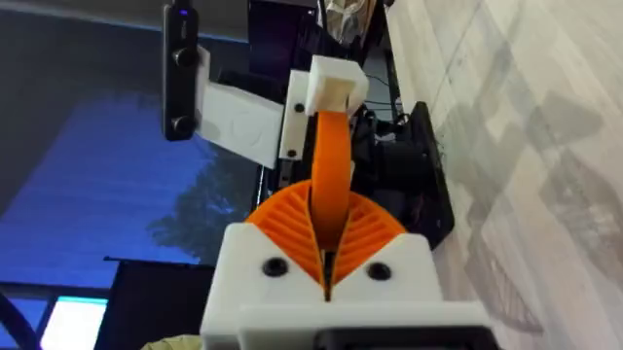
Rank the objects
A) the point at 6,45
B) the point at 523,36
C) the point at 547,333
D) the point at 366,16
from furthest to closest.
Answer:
the point at 6,45, the point at 366,16, the point at 523,36, the point at 547,333

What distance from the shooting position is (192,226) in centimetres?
229.4

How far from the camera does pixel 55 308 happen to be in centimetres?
198.4

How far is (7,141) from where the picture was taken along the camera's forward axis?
7.748 feet

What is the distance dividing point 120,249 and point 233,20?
6.838 feet

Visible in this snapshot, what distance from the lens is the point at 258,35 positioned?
6.098 feet

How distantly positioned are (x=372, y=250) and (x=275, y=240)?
0.139ft

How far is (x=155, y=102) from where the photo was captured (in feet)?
9.012

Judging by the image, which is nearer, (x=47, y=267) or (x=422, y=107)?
(x=422, y=107)

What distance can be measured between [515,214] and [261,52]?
1.836 meters

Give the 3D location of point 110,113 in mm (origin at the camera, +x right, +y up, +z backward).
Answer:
(-1512, 418, -2620)

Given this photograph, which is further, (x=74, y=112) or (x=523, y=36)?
(x=74, y=112)

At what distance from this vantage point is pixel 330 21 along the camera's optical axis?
1379 mm

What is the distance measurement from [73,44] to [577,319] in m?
3.609

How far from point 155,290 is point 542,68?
5.864ft

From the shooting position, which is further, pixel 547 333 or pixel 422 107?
pixel 422 107

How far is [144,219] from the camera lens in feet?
7.401

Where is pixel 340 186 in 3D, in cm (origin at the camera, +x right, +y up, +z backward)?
(1.2, -0.8, -17.1)

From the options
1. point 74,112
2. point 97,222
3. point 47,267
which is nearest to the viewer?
point 47,267

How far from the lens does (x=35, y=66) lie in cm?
271.4

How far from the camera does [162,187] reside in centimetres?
239.2

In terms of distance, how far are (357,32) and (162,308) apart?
1.465 meters

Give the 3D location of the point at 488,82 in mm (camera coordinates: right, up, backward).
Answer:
(170, 87, -351)
